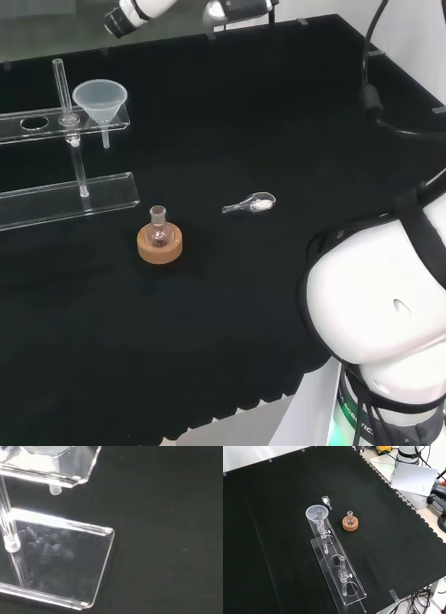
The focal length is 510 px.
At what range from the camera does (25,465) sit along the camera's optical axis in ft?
1.246

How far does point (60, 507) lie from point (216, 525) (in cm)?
17.3

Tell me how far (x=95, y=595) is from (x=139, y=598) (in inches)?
1.69

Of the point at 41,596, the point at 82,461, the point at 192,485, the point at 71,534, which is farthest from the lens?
the point at 192,485

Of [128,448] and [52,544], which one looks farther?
[128,448]

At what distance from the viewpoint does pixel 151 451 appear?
631mm

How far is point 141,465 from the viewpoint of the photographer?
0.617 m

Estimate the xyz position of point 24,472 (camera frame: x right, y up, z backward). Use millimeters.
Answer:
(-64, 43, -378)

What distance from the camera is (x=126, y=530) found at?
0.560 m

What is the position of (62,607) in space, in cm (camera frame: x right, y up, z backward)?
(-4.8, -7.5, -50.6)

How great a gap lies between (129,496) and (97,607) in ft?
0.471

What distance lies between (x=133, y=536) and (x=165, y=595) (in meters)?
0.076

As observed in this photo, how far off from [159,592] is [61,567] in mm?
102

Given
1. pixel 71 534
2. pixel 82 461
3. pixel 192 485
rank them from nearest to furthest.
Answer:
pixel 82 461 → pixel 71 534 → pixel 192 485

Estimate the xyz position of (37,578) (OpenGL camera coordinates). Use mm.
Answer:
(-75, -49, -523)

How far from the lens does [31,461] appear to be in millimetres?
380

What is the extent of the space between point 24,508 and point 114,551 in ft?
0.388

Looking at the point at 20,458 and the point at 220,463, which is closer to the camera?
the point at 20,458

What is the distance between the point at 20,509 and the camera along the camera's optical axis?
0.577m

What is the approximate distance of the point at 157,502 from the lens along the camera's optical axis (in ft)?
1.910

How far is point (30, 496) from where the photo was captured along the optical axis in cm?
58.9

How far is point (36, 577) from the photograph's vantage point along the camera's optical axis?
1.717 ft

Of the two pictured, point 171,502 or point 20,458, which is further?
point 171,502
